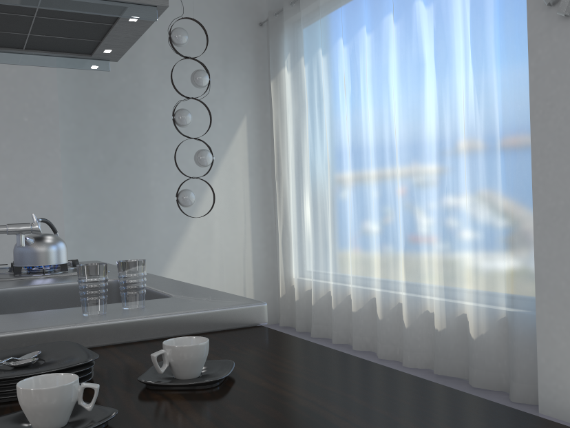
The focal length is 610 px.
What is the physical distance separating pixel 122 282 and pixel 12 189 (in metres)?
3.30

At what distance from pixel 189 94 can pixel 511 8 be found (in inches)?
130

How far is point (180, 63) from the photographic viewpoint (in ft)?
19.3

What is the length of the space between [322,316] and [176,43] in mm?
2659

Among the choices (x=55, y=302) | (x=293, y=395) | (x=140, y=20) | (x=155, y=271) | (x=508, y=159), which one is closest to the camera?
(x=293, y=395)

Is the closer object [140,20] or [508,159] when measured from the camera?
[140,20]

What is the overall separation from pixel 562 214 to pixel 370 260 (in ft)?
6.10

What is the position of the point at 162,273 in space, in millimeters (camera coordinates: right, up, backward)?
(-1163, -561, -5752)

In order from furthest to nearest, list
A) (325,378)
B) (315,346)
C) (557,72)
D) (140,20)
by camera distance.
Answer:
(557,72) > (140,20) > (315,346) > (325,378)

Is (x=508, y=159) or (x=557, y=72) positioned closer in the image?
(x=557, y=72)

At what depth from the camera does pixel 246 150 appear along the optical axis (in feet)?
20.3

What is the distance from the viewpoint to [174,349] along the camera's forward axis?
993 millimetres

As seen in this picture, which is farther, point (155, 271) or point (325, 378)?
point (155, 271)

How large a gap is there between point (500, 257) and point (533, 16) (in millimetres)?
1353

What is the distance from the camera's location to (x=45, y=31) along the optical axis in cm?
291

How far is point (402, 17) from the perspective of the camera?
4276 mm

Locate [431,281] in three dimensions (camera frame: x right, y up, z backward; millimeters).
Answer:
(996, -460, -4159)

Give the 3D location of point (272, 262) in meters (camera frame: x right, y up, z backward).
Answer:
(-0.13, -0.50, -6.30)

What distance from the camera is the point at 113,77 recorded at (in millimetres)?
5579

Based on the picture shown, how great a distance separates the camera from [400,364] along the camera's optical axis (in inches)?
175

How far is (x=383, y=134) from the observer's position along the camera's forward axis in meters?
4.55

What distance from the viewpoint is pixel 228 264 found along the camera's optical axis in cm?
607

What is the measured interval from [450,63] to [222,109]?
272 centimetres
